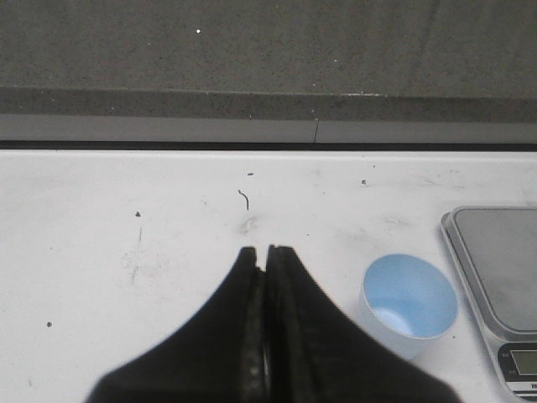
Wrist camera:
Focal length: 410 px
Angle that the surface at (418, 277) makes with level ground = 82 deg
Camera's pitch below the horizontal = 48 deg
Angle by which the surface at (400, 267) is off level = 82 deg
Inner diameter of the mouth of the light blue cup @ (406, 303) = 70mm
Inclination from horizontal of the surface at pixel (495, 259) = 4 deg
